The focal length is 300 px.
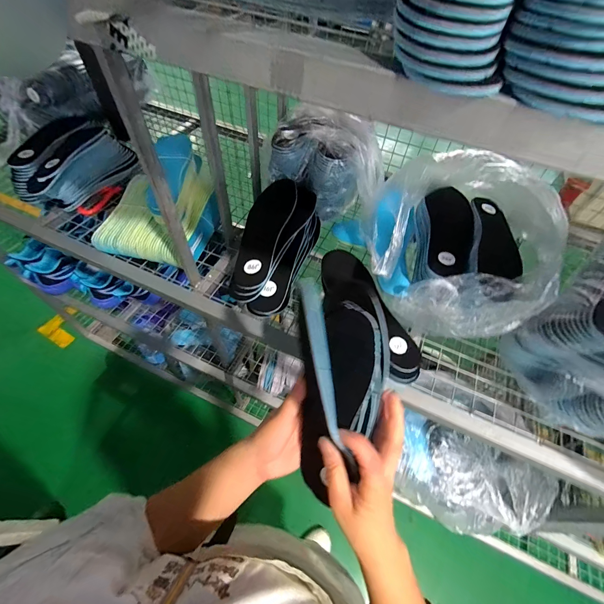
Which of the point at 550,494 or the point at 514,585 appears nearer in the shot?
the point at 550,494

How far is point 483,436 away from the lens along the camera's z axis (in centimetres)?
41.8

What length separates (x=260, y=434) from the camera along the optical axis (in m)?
0.322

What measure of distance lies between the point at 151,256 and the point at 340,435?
43.6cm

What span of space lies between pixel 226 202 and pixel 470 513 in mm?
804

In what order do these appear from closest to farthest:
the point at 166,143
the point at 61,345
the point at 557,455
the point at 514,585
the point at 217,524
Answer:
the point at 217,524, the point at 557,455, the point at 166,143, the point at 514,585, the point at 61,345

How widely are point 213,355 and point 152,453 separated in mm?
649

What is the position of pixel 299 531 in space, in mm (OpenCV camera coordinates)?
(-8, 822, 1090)

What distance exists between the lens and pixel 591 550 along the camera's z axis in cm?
66.7

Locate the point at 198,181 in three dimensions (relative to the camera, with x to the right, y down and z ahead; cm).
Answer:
(-18.7, -21.8, 54.9)

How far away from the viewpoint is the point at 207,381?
1.152 metres

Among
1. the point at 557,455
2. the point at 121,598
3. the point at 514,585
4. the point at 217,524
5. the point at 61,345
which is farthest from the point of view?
the point at 61,345

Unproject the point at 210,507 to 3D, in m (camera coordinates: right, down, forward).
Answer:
(-0.094, 0.212, 0.314)

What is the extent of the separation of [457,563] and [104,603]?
4.342 ft

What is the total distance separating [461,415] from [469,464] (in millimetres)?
323

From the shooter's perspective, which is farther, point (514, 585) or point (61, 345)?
point (61, 345)

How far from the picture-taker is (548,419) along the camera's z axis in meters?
0.440

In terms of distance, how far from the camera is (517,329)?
16.40 inches

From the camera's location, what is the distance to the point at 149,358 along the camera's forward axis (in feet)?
3.653

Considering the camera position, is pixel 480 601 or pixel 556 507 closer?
pixel 556 507

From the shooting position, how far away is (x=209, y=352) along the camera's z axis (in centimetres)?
85.8

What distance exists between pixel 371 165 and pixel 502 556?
135.6cm

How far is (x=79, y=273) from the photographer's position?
870 mm
